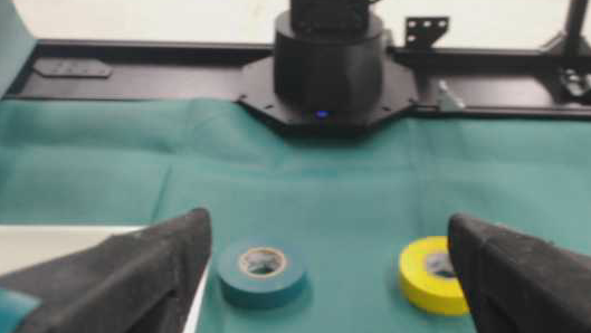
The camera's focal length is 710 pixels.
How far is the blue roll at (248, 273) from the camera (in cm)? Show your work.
Actual span ≈ 6.7 cm
Edges: (219, 273), (304, 273)
Span in the image = 304 - 219 = 85 px
Depth = focal length * actual span / span in the image = 710 * 6.7 / 85 = 56.0 cm
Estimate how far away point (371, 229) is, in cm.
63.8
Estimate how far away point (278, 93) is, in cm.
79.8
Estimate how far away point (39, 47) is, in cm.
92.5
